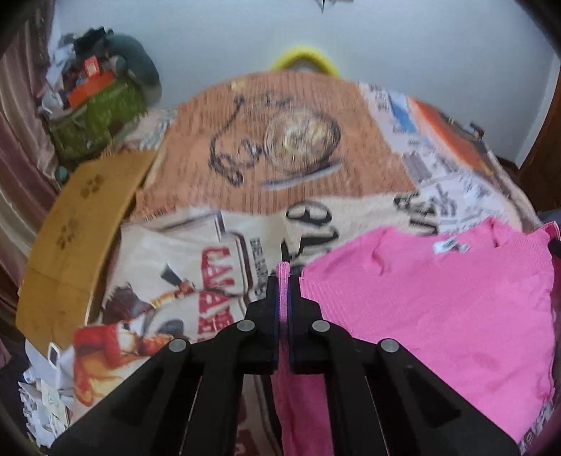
Looking through the camera, the spot at [249, 246] is about 27.2 centimetres away.
From the viewpoint of this photo, the printed bedspread at [268, 168] is 34.0 centimetres away.
The spot at [205, 333] sits 17.8 centimetres from the camera.
The spot at [228, 218] sits 28.9 centimetres from the camera.
Out of the spot at [285, 48] and the spot at [393, 209], the one further from the camera is the spot at [285, 48].
Looking through the camera, the spot at [350, 260] is about 18.4 centimetres away.
As the crow flies, the spot at [393, 209] to the printed bedspread at [268, 168] is 19.8 centimetres.
